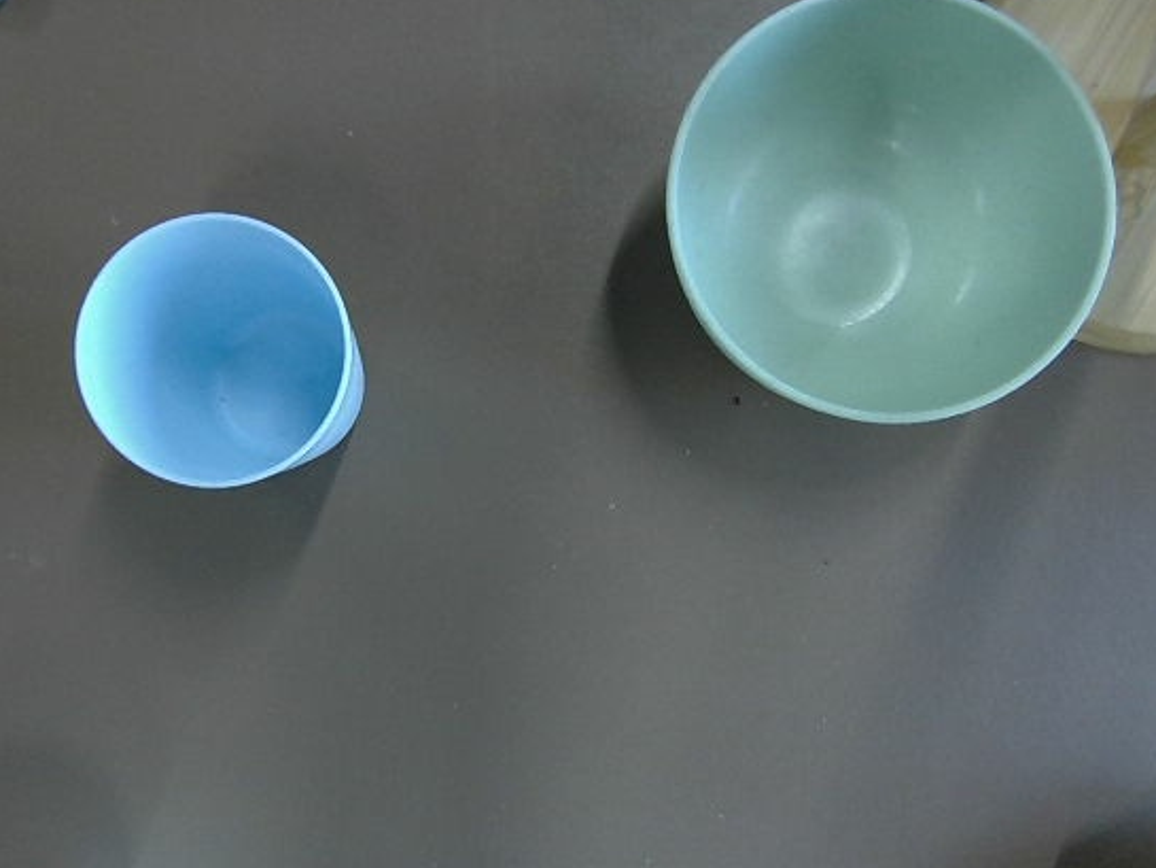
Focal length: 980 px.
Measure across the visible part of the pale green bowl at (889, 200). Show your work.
True size ≈ 13.4 cm
Opposite edges: (669, 202), (1114, 202)
Size in pixels = 1114 - 669 = 445 px
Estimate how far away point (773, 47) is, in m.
0.304
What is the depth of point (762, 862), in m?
0.344
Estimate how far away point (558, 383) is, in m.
0.352
